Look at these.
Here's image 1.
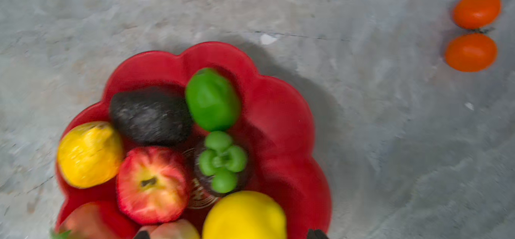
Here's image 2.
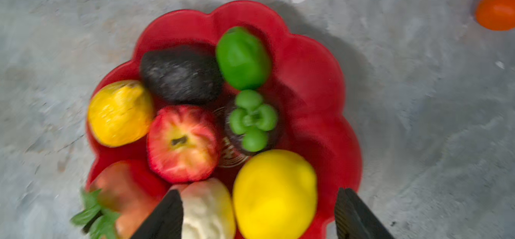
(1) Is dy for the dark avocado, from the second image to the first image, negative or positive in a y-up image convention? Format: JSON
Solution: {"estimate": "negative"}
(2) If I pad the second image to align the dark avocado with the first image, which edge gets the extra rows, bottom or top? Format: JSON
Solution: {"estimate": "top"}
